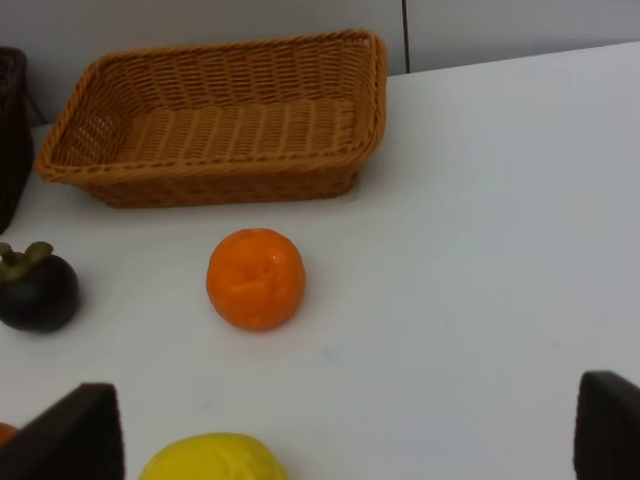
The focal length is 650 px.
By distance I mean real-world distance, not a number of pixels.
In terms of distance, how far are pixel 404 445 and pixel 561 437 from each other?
0.093 metres

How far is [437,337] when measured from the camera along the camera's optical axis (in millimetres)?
450

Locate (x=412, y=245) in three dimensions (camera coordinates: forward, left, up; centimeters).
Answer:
(51.0, -7.3, -0.5)

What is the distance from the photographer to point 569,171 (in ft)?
1.787

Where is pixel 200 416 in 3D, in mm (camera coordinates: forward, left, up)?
(431, 79, -117)

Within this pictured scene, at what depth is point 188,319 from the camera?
489mm

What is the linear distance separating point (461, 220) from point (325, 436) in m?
0.211

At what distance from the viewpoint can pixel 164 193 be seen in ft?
1.820

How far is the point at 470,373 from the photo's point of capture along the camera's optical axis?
16.81 inches

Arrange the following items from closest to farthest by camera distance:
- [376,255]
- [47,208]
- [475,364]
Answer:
[475,364] → [376,255] → [47,208]

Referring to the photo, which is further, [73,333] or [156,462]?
[73,333]

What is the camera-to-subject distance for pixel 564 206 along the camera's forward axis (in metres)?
0.519

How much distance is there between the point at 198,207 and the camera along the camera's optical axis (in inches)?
22.58

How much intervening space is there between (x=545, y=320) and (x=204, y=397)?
0.784 feet

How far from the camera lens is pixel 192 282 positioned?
0.514m

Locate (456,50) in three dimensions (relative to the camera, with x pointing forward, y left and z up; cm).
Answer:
(67.5, -14.1, 19.6)

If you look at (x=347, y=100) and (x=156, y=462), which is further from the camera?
(x=347, y=100)

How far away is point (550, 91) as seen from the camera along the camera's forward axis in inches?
24.51

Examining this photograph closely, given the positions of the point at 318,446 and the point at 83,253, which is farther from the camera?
the point at 83,253

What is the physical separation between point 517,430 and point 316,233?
0.727 feet

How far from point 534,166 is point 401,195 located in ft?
0.381

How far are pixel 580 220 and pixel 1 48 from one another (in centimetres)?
55.7

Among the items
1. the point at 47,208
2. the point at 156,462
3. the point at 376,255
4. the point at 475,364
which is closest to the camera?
the point at 156,462
